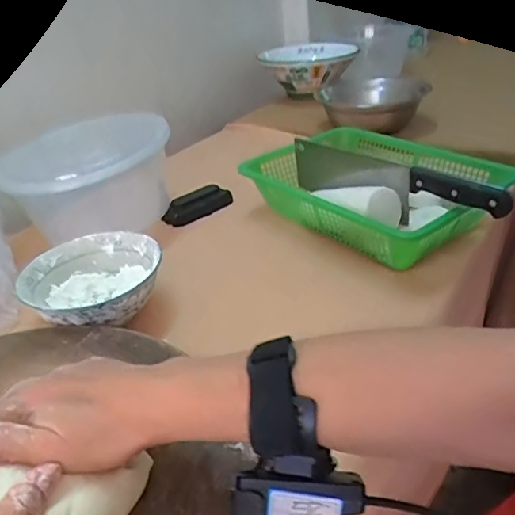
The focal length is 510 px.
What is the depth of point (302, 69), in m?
1.09
